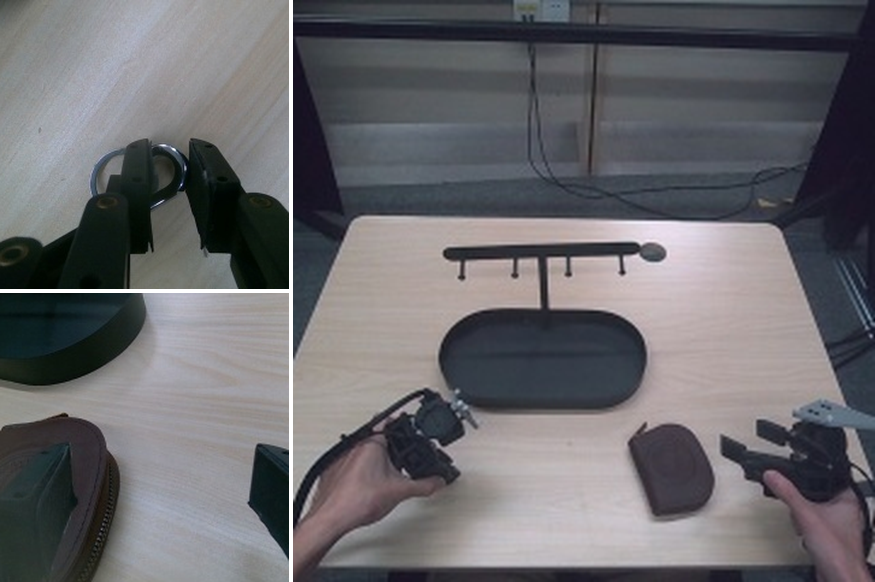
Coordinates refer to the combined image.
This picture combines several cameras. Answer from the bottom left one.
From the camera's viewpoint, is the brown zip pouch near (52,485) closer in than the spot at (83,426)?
yes
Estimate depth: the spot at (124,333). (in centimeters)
~24.2 cm
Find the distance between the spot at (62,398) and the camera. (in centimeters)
~23.2 cm
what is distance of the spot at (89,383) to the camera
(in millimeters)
~235 mm
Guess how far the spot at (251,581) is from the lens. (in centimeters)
~13.1 cm
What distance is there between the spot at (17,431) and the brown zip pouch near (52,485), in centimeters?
~12.2 cm
